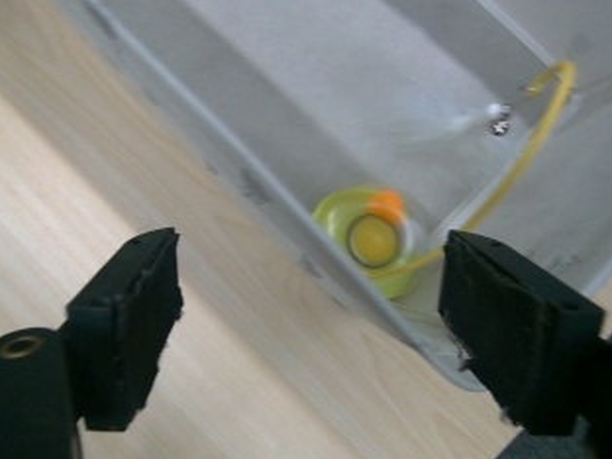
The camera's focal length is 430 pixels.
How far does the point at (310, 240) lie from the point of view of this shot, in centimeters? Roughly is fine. approx. 18 centimeters
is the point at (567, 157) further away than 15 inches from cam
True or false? false
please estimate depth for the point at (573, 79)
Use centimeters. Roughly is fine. approx. 37 centimeters
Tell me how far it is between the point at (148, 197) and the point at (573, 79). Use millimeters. approx. 369 millimeters
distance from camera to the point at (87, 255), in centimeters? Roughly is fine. approx. 35 centimeters
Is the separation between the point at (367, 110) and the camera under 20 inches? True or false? true
